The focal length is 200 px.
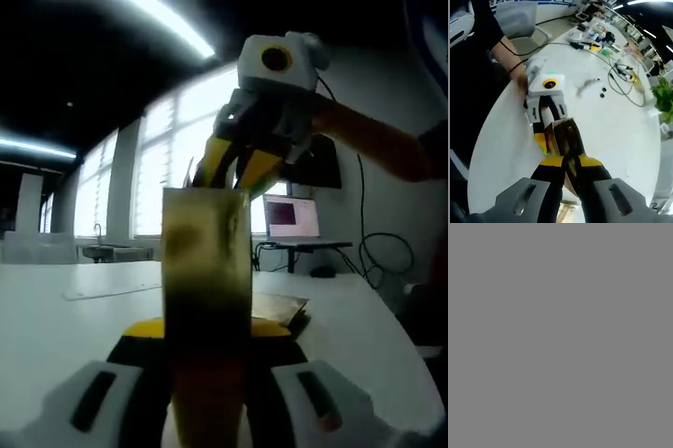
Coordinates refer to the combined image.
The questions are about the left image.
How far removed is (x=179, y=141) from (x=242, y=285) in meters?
2.202

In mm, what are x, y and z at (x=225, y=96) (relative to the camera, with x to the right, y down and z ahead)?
(33, -1293, 1713)

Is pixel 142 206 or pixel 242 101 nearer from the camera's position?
pixel 242 101

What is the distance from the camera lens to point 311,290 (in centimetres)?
50.3

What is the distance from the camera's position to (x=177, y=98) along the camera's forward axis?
6.959ft

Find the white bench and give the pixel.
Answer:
(13,327)

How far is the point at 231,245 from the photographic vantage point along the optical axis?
0.075 m

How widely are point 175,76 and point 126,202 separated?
192.5 centimetres

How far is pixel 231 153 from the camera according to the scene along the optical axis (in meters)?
0.156

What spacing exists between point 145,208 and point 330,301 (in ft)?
7.252

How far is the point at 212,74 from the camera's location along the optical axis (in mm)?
1803

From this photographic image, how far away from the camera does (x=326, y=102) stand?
21.3cm

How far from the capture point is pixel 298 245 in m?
0.756

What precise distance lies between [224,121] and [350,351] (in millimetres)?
287

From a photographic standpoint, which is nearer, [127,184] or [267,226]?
[267,226]

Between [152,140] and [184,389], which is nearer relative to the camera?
[184,389]

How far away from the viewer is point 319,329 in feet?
0.812

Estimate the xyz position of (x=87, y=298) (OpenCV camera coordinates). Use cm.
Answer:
(-30.1, 16.7, 33.9)
